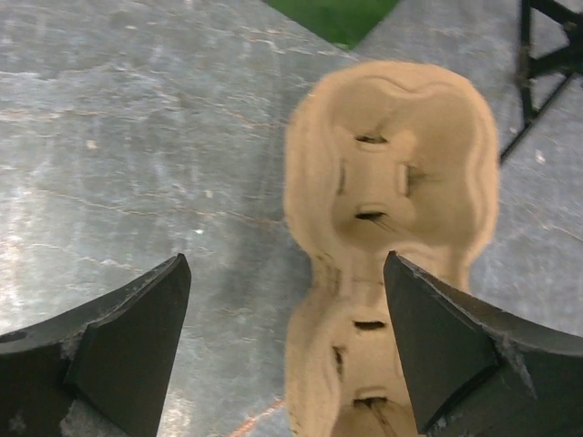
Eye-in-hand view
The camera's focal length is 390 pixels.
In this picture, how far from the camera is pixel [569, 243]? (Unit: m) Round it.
Pixel [569, 243] sits about 0.33 meters away.
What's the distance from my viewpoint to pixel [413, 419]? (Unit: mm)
Close to 214 millimeters.
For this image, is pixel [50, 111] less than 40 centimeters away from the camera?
yes
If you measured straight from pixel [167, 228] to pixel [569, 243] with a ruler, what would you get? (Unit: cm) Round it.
Around 32 centimeters, point to point.
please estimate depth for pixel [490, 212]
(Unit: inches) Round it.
Depth: 8 inches.
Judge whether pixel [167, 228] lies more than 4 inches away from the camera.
yes
